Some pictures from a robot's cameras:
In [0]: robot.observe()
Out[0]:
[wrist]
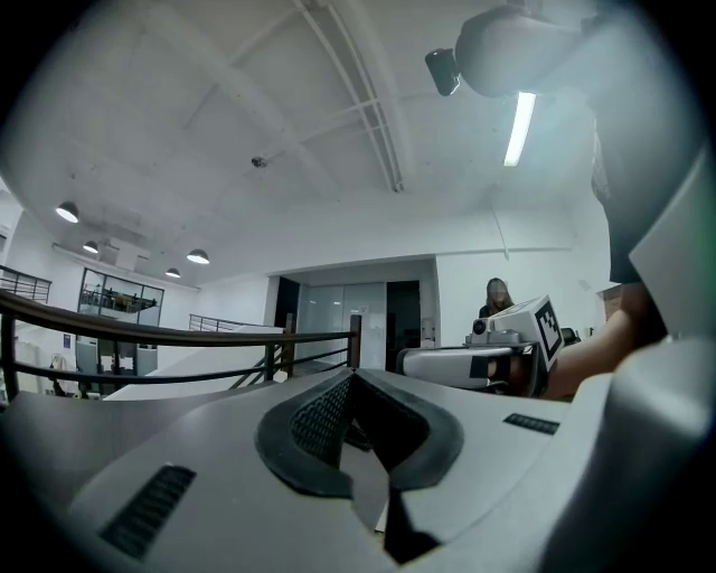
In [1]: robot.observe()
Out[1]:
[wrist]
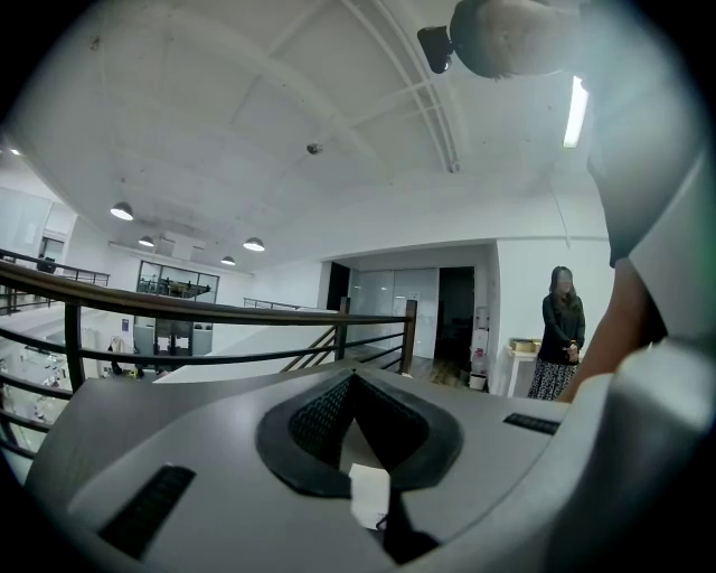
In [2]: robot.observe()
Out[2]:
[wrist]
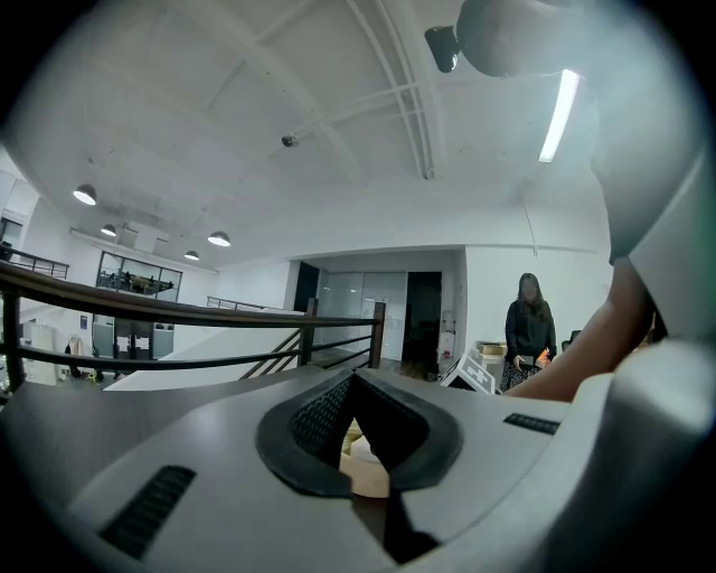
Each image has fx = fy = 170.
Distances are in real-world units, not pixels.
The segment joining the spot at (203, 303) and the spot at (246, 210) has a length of 4.60 m.
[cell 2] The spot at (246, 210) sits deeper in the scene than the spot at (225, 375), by 2.10 m.
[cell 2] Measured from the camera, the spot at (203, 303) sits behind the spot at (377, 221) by 2.74 m.
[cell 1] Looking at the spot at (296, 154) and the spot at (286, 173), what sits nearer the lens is the spot at (296, 154).
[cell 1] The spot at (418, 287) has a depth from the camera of 4.51 m.
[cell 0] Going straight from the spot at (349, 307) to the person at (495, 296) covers 3.90 m.
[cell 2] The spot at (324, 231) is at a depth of 3.30 m.
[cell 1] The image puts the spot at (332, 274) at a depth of 4.82 m.
